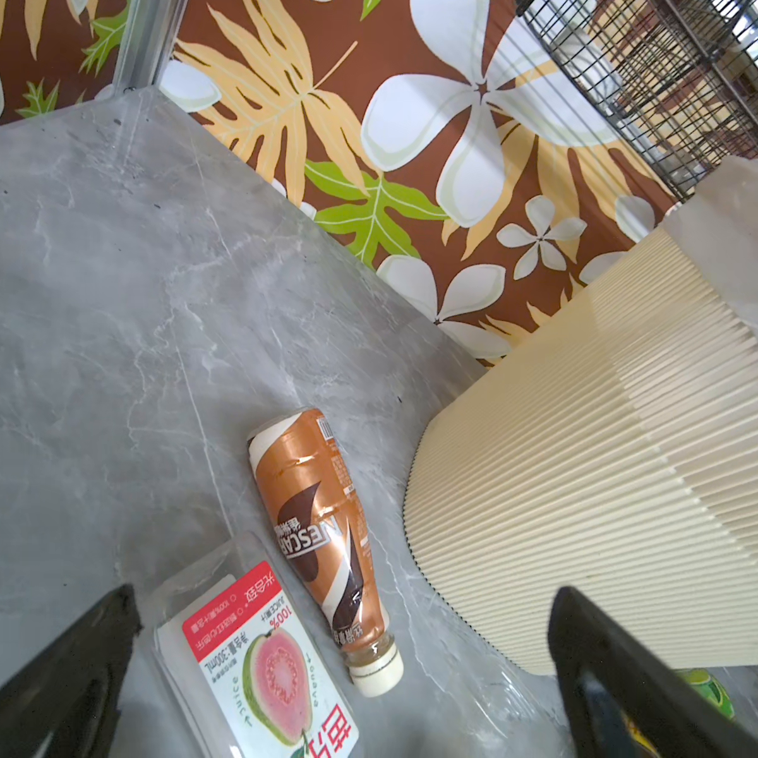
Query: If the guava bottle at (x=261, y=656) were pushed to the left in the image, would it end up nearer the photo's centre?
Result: no
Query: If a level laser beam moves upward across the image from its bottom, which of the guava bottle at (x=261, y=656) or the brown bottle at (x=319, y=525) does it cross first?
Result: the guava bottle
